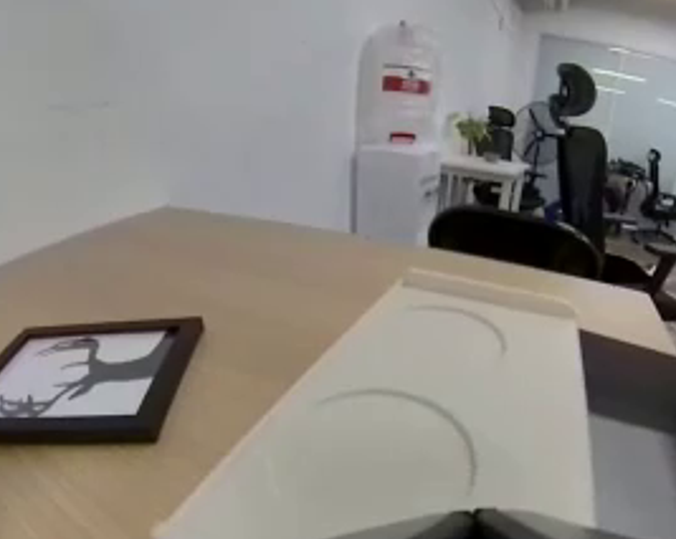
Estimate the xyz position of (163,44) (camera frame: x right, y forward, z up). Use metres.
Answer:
(-0.405, 0.820, 0.496)

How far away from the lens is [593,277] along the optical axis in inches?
29.12

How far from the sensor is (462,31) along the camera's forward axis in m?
2.395

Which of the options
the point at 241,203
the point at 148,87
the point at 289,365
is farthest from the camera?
the point at 241,203

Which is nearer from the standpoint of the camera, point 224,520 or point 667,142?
point 224,520

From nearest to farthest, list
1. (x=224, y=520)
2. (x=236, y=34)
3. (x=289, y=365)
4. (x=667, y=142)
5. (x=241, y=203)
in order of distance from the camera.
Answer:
(x=224, y=520) → (x=289, y=365) → (x=236, y=34) → (x=241, y=203) → (x=667, y=142)

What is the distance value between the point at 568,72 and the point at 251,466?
1427 millimetres

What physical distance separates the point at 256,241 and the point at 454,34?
7.879 feet

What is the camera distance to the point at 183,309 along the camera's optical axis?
0.427 metres

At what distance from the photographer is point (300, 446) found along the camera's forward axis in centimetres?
14.4

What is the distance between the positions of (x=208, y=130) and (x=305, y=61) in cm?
45.9

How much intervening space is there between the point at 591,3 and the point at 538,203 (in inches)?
105.16

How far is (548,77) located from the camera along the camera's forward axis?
153.81 inches

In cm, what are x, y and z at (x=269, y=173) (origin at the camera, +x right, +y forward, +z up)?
(-21.6, 123.2, 29.8)

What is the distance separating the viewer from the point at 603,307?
414mm

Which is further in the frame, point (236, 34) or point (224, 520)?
point (236, 34)

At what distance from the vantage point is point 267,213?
49.58 inches

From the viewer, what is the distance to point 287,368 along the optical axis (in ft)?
1.047

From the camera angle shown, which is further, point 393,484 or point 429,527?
point 393,484

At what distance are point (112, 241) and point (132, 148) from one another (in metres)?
0.261

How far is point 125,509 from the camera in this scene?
0.195 meters

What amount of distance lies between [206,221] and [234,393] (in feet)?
1.806

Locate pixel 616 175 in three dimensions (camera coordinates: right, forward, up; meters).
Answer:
(3.049, 3.556, 1.200)
